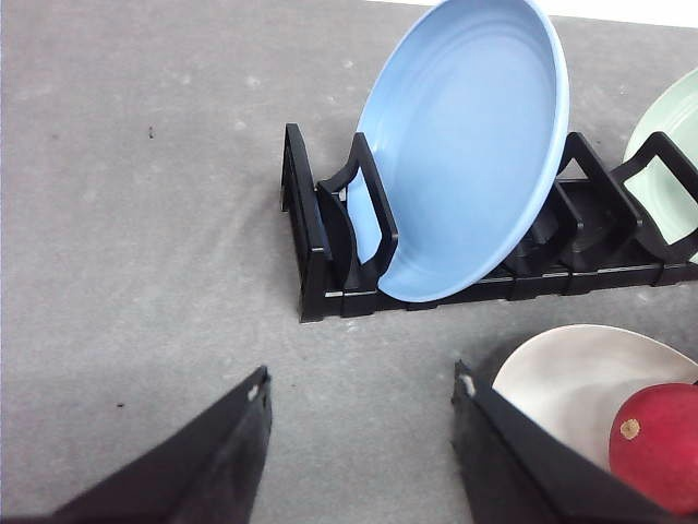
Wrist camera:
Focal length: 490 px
Q: Estimate depth: the spot at pixel (614,491). Measure in m. A rough figure will do. Reply in plain English.
A: Seen from the camera, the spot at pixel (614,491) lies at a depth of 0.08 m.
Q: Which would the camera see as farther away: the spot at pixel (573,52) or the blue plate at pixel (469,152)? Reply in plain English.
A: From the camera's viewpoint, the farther of the spot at pixel (573,52) and the blue plate at pixel (469,152) is the spot at pixel (573,52).
Q: Which is closer to the camera if you compare the white plate at pixel (567,382) and the spot at pixel (321,134)? Reply in plain English.
A: Comparing how far the white plate at pixel (567,382) and the spot at pixel (321,134) are from the camera, the nearer is the white plate at pixel (567,382).
Q: Depth reading at the spot at pixel (550,295), in m? A rough figure will do. Reply in plain English.
A: The spot at pixel (550,295) is at a depth of 0.40 m.
Q: From the camera's point of view, is the spot at pixel (375,227) more than 0.92 m away? Return a boolean.
A: False
Q: For this image, is the camera closer to the spot at pixel (341,378) or not, when compared with the spot at pixel (283,52)? Return a boolean.
A: True
Q: How far from the white plate at pixel (567,382) is the blue plate at pixel (469,152), in m? A rough figure will do. Reply in plain English.
A: The distance of the blue plate at pixel (469,152) from the white plate at pixel (567,382) is about 0.17 m.
Q: What is the true 3D distance from the spot at pixel (321,134) to the spot at pixel (550,295), in m? A rough figure will do. Reply in plain English.
A: Measured point to point, the spot at pixel (321,134) and the spot at pixel (550,295) are 0.25 m apart.
